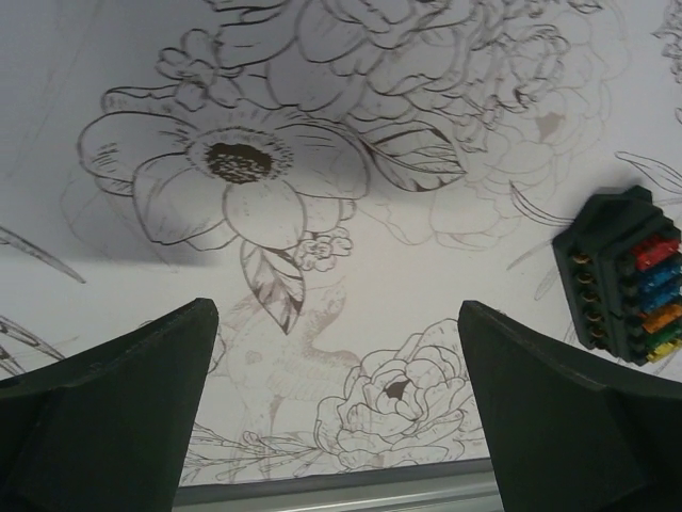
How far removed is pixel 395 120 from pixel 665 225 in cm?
13.5

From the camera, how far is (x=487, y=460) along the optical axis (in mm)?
309

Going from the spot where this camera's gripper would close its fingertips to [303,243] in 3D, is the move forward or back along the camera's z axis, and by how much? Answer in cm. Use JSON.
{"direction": "forward", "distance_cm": 2.3}

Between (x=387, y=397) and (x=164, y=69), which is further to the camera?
(x=387, y=397)

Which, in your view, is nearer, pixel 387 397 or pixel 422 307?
pixel 422 307

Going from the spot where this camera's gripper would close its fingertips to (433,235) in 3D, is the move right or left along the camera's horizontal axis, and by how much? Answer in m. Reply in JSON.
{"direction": "right", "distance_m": 0.048}

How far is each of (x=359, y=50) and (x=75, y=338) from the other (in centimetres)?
15.5

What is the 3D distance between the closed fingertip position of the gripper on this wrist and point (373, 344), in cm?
7.1

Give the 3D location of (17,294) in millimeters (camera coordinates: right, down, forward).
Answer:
(-118, 14, 151)

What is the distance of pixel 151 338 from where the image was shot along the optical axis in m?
0.10

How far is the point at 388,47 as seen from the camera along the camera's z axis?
0.471 ft

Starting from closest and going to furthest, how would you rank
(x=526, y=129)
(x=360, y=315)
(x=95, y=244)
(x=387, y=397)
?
(x=95, y=244), (x=526, y=129), (x=360, y=315), (x=387, y=397)

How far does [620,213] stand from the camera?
0.650 feet

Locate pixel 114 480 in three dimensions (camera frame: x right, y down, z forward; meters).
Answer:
(-0.046, 0.045, 0.084)

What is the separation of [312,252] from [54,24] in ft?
0.36

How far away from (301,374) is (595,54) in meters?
0.19

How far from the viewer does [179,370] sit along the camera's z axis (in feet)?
0.38

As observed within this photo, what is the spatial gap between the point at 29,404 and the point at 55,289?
11.0cm

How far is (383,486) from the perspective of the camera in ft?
0.95

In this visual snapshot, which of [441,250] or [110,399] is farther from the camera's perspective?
[441,250]

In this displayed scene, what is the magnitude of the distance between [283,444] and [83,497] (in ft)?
0.55

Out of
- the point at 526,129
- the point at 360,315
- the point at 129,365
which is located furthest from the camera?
the point at 360,315

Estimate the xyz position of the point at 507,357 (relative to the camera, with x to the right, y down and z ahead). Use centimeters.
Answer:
(4.3, 2.6, 10.7)

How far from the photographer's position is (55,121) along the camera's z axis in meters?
0.13

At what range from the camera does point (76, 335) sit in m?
0.17

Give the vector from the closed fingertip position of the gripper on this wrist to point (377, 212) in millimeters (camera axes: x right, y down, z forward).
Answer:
(21, -37, 25)

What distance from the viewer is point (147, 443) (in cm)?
9.8
